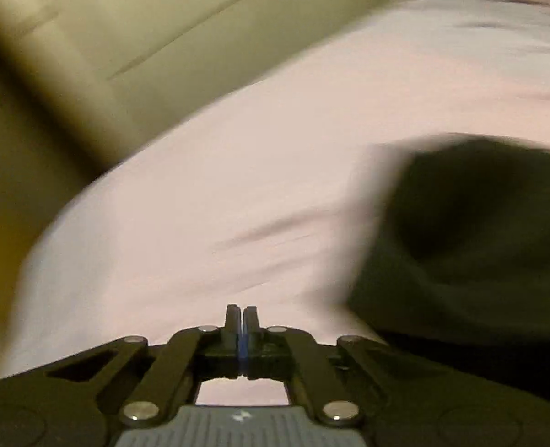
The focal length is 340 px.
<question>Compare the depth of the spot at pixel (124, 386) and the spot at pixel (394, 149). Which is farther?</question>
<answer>spot at pixel (394, 149)</answer>
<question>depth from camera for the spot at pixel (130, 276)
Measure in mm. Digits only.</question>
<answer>521</answer>
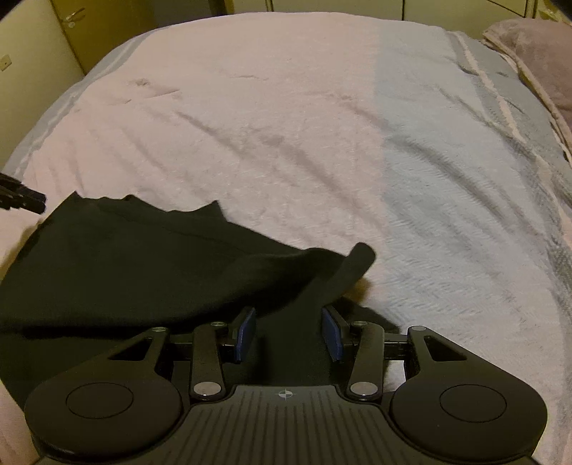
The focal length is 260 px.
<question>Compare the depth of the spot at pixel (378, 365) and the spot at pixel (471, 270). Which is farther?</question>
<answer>spot at pixel (471, 270)</answer>
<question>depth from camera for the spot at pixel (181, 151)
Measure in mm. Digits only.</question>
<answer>342</answer>
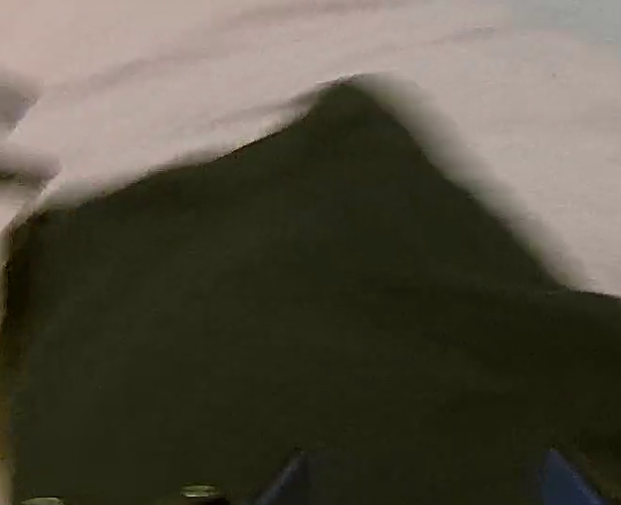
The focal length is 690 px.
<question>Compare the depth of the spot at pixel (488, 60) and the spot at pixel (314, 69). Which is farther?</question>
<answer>spot at pixel (314, 69)</answer>
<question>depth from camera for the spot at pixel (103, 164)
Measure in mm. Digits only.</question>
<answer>471</answer>
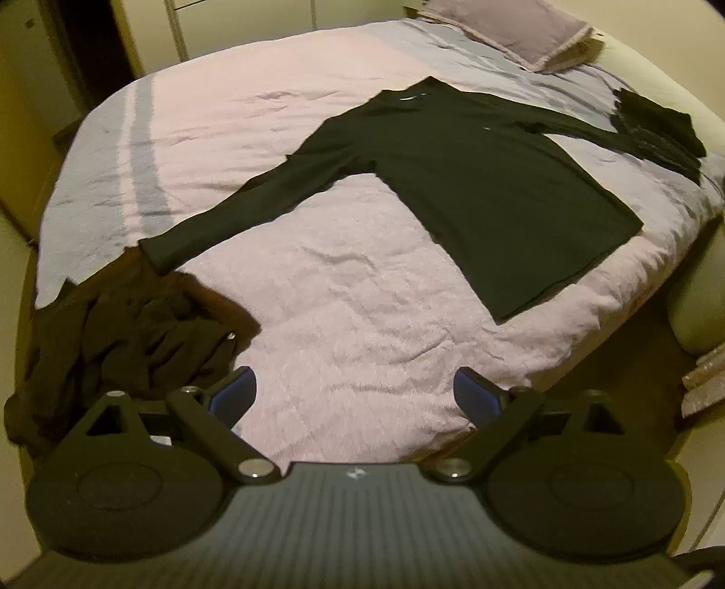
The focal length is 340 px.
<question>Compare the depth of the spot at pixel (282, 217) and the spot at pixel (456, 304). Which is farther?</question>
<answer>spot at pixel (282, 217)</answer>
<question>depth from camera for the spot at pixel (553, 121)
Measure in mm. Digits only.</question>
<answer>704</answer>
